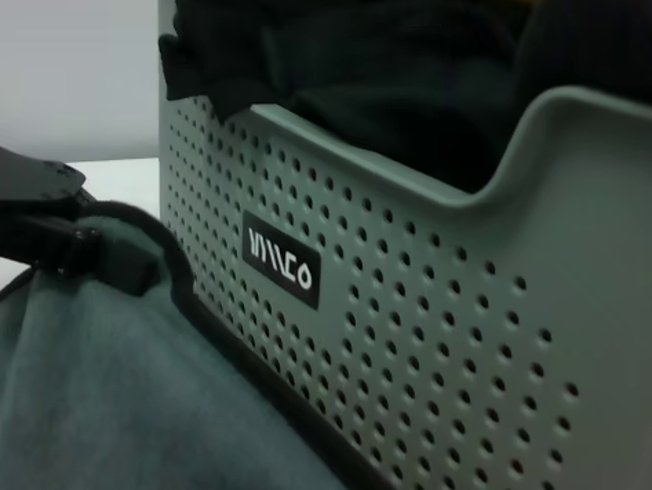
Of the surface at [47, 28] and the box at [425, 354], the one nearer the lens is the box at [425, 354].
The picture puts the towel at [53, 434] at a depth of thirty-four centimetres.
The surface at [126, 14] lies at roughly seventy centimetres from the camera.
